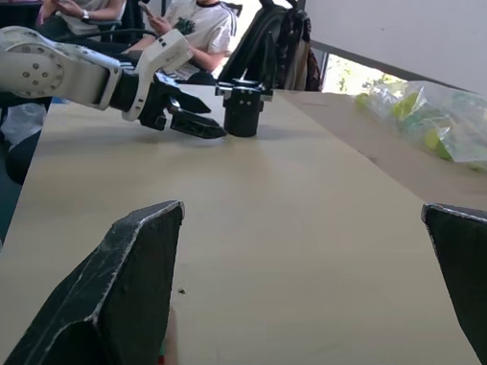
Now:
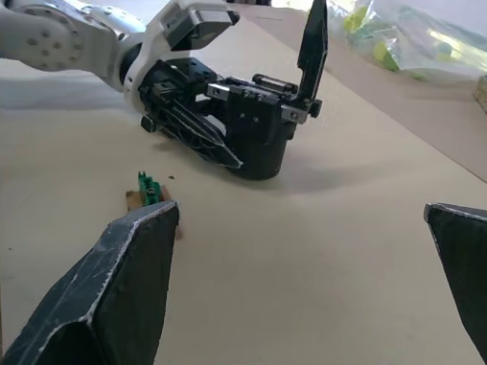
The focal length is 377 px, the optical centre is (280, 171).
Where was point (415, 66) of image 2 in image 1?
[472, 158]
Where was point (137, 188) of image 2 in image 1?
hidden
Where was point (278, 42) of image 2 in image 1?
[319, 127]
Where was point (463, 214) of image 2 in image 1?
on the gripper
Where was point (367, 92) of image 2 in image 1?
[417, 185]
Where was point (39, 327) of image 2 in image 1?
on the gripper
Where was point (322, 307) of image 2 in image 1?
out of view
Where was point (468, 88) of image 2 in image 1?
out of view
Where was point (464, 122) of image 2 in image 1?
out of view
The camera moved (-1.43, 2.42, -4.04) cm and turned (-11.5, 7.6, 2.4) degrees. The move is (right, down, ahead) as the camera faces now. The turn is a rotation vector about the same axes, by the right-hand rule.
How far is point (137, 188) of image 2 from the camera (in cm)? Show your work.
Match in image 1: hidden, so can't triangulate
Depth: about 25.6 cm
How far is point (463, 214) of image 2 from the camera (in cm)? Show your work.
Match in image 1: it moves with the camera, so can't triangulate
Depth: about 8.7 cm
